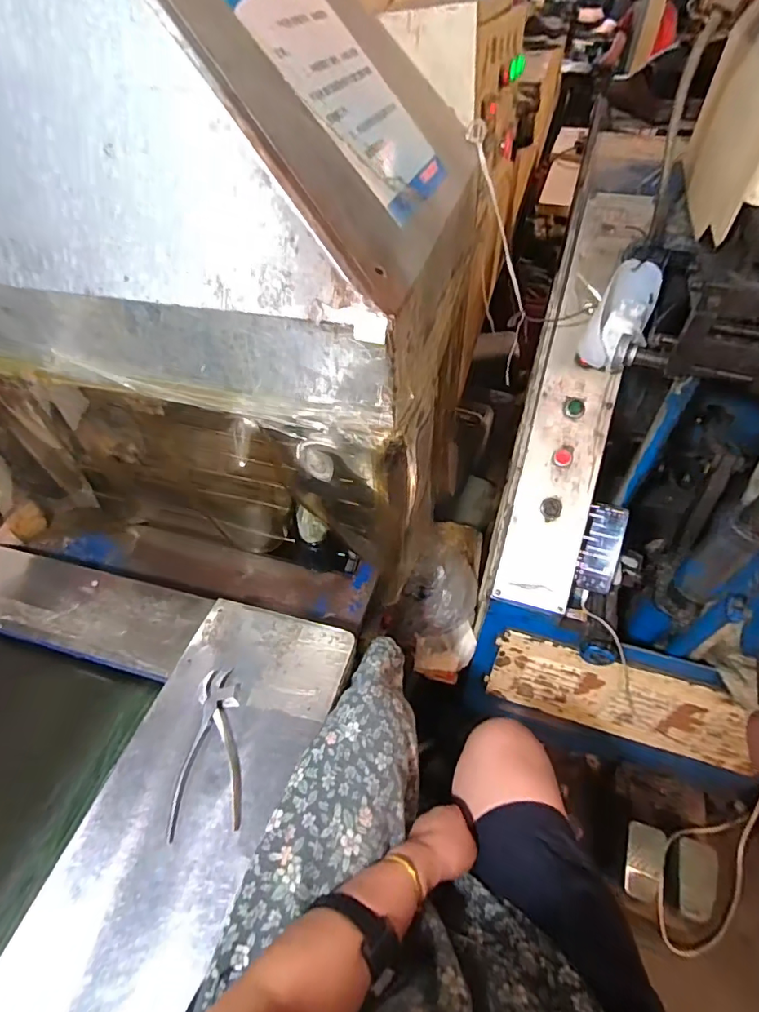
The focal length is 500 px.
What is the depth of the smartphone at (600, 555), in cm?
91.6
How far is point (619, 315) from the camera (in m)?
0.765
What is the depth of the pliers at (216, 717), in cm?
61.5
